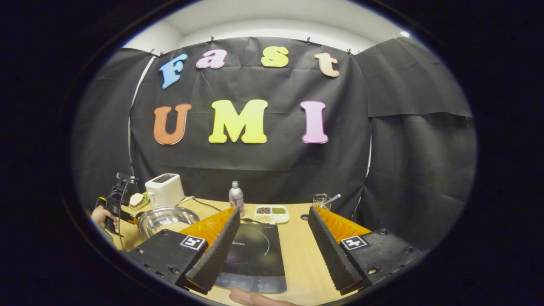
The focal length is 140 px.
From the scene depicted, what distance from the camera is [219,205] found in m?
0.68

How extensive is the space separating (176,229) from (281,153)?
0.74m

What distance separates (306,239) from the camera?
0.41 metres

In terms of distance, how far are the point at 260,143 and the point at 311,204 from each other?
19.98 inches

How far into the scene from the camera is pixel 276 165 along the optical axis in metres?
0.84

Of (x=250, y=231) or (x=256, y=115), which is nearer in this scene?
(x=250, y=231)

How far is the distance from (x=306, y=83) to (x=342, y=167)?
692mm

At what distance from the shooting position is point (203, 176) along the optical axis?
2.653ft

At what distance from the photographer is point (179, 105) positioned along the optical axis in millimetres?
737

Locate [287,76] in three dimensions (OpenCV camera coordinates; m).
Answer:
(0.099, -0.627, 0.803)

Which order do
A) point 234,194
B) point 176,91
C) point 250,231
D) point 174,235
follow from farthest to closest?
point 176,91, point 234,194, point 250,231, point 174,235

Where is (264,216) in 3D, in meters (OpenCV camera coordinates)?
(-0.043, 0.319, 0.591)

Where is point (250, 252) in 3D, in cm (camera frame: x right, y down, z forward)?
(-7.0, 32.7, 30.9)

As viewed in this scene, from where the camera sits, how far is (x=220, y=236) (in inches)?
3.31

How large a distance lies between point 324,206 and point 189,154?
0.85m

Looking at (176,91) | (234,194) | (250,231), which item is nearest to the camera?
(250,231)

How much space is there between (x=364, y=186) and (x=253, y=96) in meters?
1.04

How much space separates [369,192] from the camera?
757 mm

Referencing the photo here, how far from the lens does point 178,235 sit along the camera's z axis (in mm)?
65

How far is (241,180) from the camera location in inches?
33.03

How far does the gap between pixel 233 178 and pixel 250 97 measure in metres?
0.59

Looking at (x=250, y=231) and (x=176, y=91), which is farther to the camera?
(x=176, y=91)
